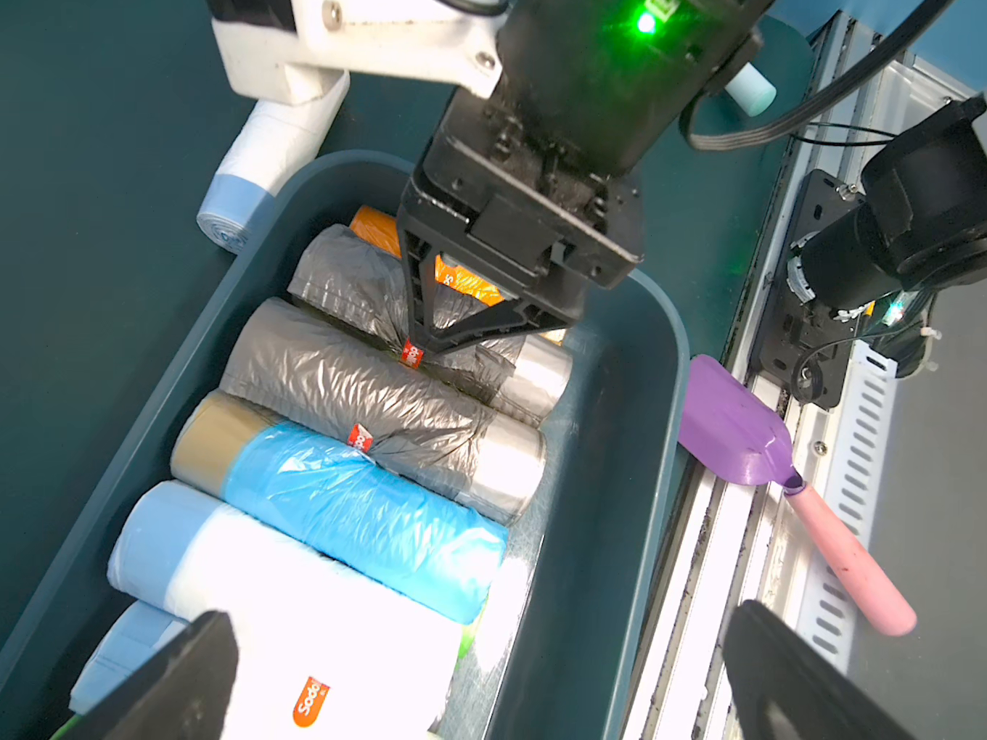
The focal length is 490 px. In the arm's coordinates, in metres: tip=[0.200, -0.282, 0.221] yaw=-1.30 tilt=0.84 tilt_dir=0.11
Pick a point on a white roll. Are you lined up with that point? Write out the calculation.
White roll: pixel (316, 614)
Where the gripper would land, going straight down: (426, 570)
Error right in the image ≈ -0.045 m
Error up in the image ≈ -0.014 m
Image right, in the arm's axes = (cos(yaw), sin(yaw)) = (cos(-1.30), sin(-1.30)) = (0.267, -0.964)
Image up, in the arm's axes = (-sin(yaw), cos(yaw)) = (0.964, 0.267)
Move = error right * image right + error up * image up = -0.045 * (0.267, -0.964) + (-0.014) * (0.964, 0.267) = (-0.026, 0.040) m
Target = tip + move = (0.200, -0.282) + (-0.026, 0.040) = (0.174, -0.242) m
Length of the move = sqrt((-0.026)^2 + 0.040^2) = 0.048 m
Lined up (within 0.02 m)? 0.048 >= 0.02, so no
